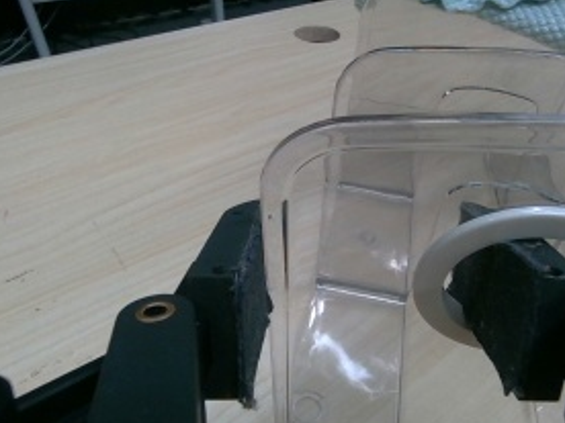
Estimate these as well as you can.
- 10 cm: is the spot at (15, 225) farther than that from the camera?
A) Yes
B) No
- A
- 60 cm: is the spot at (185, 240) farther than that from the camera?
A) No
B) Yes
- A
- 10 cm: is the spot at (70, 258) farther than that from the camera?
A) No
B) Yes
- B
